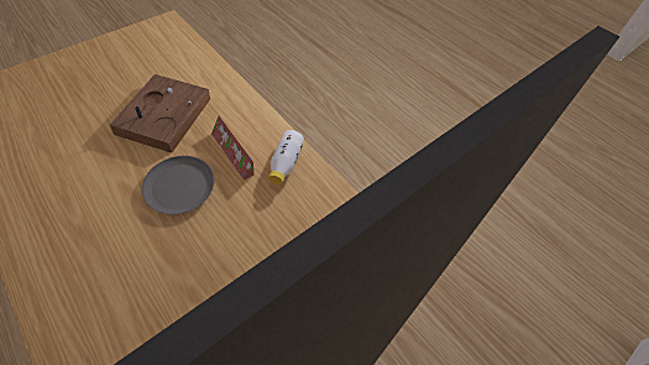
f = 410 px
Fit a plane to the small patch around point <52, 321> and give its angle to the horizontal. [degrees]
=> 0
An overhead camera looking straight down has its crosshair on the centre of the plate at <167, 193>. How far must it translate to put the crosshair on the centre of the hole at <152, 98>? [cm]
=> 24.3
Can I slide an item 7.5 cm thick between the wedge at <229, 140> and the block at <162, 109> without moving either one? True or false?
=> false
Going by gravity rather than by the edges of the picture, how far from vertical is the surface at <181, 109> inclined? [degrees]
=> 89
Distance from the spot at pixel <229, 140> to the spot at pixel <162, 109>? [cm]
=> 18.0
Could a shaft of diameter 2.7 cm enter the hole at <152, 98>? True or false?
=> true
